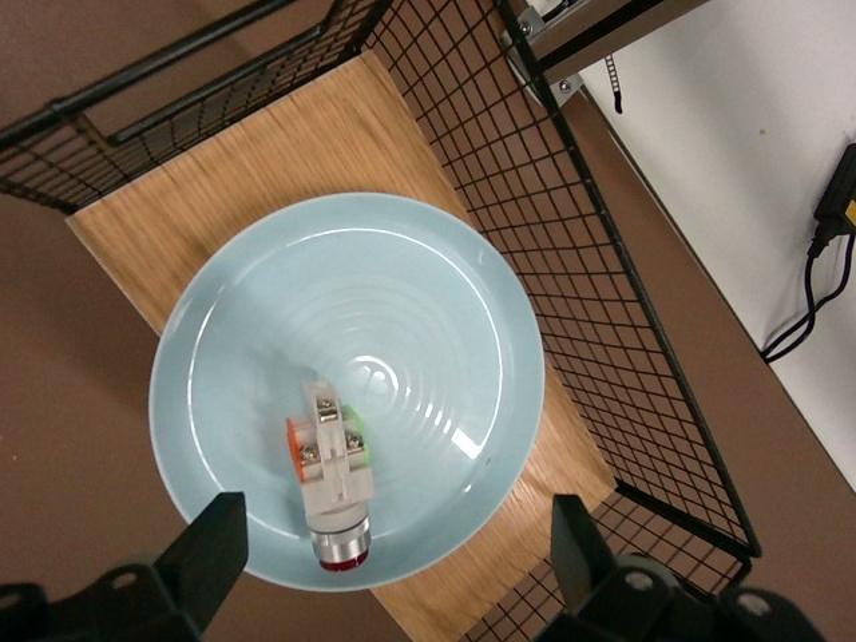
<question>How wide should I open the fingers to get around the button located at <332, 462>? Answer in cm. A rough figure will do. Answer in JSON.</question>
<answer>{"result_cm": 3}</answer>
<question>The button located at <332, 462> — how long is it? Answer in cm. A rough figure will do. Answer in JSON.</question>
<answer>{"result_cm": 8}</answer>
<question>Can you estimate how far the button located at <332, 462> is from the plate located at <401, 308>? Answer in cm. A rough figure will do. Answer in JSON.</question>
<answer>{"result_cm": 8}</answer>
